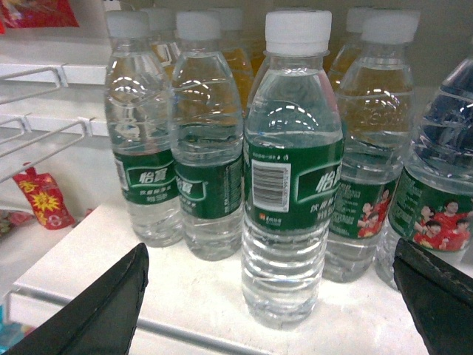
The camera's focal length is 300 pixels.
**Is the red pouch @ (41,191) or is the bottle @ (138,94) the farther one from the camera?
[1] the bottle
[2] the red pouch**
[2]

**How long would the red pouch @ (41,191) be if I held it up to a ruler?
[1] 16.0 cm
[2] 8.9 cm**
[1]

